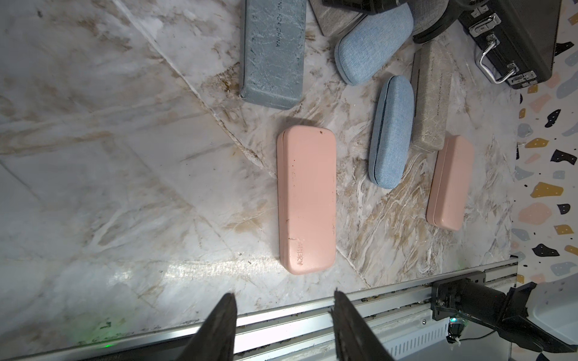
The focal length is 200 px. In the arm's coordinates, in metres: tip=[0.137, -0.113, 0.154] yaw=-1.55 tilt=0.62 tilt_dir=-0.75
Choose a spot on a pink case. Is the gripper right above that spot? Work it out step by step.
Pink case: at (306, 200)
Going straight down, the gripper lands at: (227, 230)
Offset right in the picture ≈ 0.082 m
Offset up in the picture ≈ 0.029 m
Picture right, in the arm's axes = (cos(yaw), sin(yaw)) = (cos(-1.55), sin(-1.55)) = (0.021, -1.000)
Picture up, in the arm's axes = (-sin(yaw), cos(yaw)) = (1.000, 0.021)
Move = offset right × picture right + offset up × picture up = 0.082 × (0.021, -1.000) + 0.029 × (1.000, 0.021) = (0.031, -0.081) m
Goal = tip + move = (0.137, -0.113) + (0.031, -0.081) = (0.168, -0.194) m
Length of the move = √(0.031² + (-0.081)²) = 0.087 m
Lined up (within 0.02 m)? 0.087 ≥ 0.02, so no
